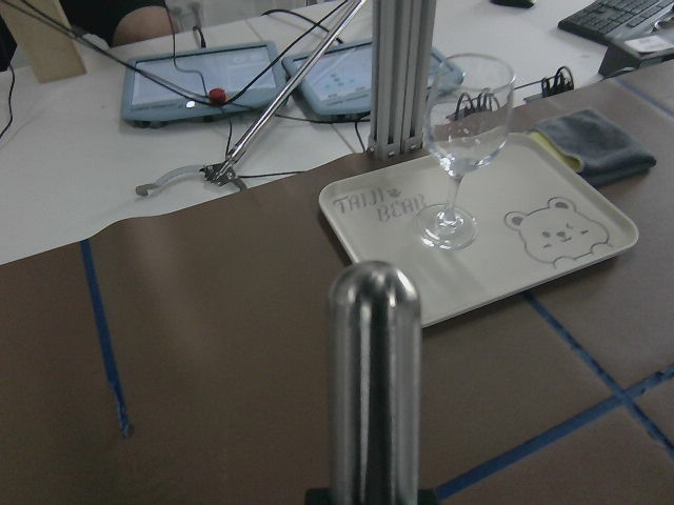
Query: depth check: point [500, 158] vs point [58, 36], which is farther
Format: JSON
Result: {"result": "point [58, 36]"}
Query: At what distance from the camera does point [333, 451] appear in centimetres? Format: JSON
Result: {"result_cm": 11.6}
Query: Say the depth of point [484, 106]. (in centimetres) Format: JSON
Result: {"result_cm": 40.4}
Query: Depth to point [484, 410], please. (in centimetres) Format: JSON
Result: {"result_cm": 42.0}
